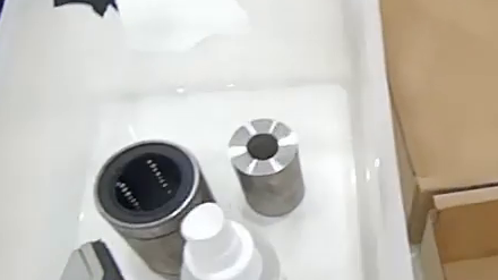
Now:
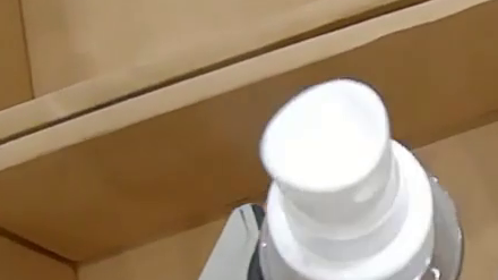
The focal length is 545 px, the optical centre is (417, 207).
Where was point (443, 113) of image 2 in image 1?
out of view
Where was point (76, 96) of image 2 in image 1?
out of view
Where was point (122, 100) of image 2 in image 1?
out of view
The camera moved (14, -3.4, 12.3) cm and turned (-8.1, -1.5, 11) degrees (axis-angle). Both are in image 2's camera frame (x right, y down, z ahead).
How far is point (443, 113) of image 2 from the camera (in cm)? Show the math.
In image 1: out of view, so can't triangulate
Depth ≈ 19.7 cm
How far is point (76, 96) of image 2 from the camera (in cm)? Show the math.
In image 1: out of view, so can't triangulate
Depth ≈ 15.1 cm
